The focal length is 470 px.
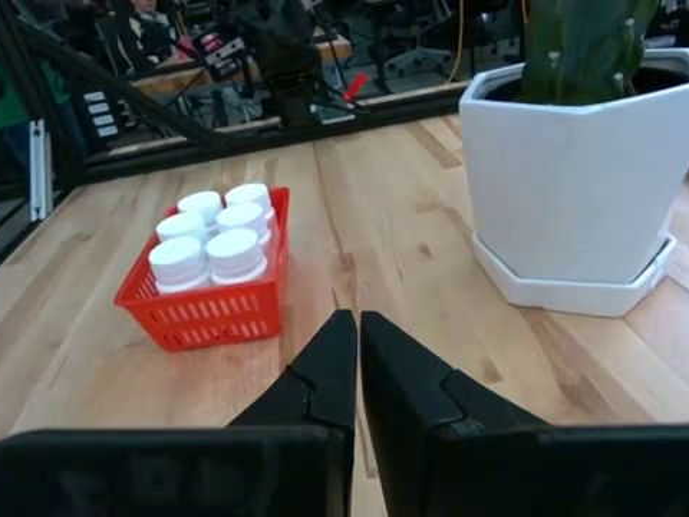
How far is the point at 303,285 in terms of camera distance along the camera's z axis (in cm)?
38.8

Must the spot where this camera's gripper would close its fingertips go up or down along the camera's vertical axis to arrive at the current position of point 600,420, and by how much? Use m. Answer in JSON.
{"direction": "down", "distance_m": 0.065}

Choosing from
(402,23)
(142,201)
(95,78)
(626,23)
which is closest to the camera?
(626,23)

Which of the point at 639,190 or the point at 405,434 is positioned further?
the point at 639,190

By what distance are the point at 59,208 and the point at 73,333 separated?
33.9cm

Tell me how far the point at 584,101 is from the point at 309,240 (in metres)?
0.26

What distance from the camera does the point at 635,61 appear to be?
26.4 cm

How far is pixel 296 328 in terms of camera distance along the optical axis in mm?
342

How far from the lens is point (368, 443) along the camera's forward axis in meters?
0.25

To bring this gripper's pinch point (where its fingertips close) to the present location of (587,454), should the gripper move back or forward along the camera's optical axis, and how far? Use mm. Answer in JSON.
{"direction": "back", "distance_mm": 75}

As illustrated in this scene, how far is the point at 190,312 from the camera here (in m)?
0.31

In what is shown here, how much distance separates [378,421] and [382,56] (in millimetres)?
4631

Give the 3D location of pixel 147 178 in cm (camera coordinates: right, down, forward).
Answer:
(-29.6, -11.9, 68.3)

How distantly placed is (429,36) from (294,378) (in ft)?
15.79

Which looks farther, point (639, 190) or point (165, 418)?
point (165, 418)

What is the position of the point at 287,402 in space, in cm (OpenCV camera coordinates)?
(-0.8, 2.0, 6.3)

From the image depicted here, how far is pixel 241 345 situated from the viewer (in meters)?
0.33

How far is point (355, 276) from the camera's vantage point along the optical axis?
0.39m

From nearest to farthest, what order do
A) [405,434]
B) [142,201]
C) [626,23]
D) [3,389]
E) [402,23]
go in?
[405,434] < [626,23] < [3,389] < [142,201] < [402,23]

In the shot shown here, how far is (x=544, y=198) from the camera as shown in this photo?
0.27 m

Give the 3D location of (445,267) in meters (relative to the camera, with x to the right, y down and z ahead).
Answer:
(0.080, 0.007, 0.378)

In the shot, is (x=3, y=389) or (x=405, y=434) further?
(x=3, y=389)

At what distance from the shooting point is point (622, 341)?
28.6 centimetres

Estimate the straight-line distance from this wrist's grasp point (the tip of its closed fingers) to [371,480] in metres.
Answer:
0.16

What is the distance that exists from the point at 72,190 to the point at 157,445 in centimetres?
78.3

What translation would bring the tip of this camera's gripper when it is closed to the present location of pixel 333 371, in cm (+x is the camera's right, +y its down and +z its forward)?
(-0.7, 0.0, -3.6)

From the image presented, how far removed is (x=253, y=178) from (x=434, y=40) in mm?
4324
